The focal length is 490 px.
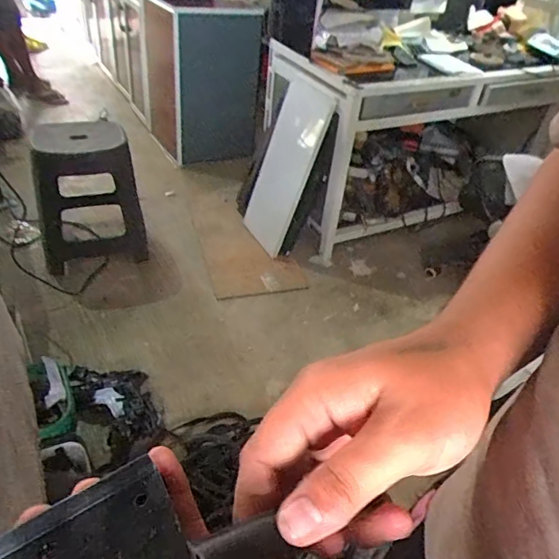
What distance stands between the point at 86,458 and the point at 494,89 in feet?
6.104

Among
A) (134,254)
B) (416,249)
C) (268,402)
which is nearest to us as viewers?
(268,402)

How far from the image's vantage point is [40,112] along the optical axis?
8.419 ft

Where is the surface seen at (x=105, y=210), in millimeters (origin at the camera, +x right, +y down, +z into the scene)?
(-714, -284, 1997)

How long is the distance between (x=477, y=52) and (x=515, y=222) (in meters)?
2.189

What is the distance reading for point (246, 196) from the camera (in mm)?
2280

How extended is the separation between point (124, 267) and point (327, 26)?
109.3 cm

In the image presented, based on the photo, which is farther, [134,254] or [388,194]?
[388,194]

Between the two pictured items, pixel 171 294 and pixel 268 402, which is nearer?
pixel 268 402

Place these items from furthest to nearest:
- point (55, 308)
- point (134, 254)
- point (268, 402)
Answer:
1. point (134, 254)
2. point (55, 308)
3. point (268, 402)

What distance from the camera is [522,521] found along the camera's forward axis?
20.5 centimetres

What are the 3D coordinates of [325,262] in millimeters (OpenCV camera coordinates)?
(190, -70, 1994)

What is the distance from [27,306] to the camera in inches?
63.03

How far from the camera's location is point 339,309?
1805 mm

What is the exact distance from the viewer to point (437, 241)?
2.139 m

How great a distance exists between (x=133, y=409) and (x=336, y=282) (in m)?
0.917

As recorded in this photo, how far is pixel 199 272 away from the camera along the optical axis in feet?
6.106

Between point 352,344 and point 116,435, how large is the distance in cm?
84.4

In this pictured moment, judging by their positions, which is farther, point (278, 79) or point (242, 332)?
point (278, 79)

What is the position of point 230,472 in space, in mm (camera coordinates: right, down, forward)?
(-129, 504, 1271)

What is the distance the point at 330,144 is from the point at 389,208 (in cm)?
48.6

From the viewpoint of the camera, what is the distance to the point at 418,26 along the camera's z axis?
84.59 inches

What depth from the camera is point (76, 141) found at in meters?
1.597
